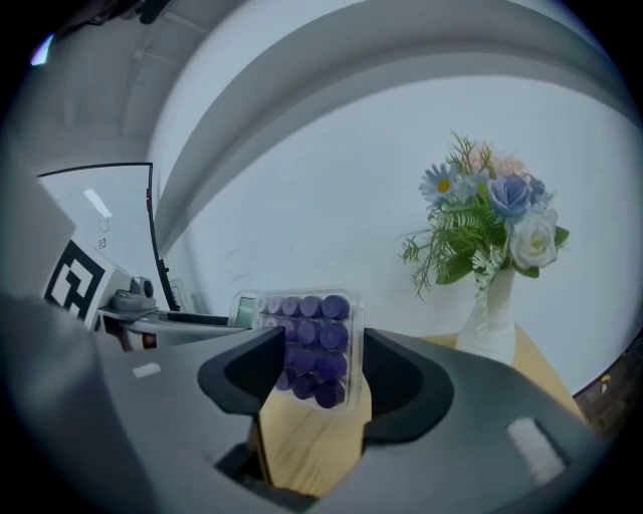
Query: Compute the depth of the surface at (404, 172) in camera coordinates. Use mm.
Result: 259
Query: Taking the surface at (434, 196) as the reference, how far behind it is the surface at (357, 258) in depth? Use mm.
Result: 96
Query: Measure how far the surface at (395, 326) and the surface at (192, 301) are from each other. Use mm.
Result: 1261
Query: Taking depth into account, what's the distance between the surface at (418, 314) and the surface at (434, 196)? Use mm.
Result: 250
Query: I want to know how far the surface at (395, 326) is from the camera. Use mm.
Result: 318
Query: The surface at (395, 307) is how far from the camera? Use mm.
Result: 313
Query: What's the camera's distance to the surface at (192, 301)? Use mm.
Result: 869
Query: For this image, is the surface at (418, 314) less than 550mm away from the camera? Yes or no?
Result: Yes
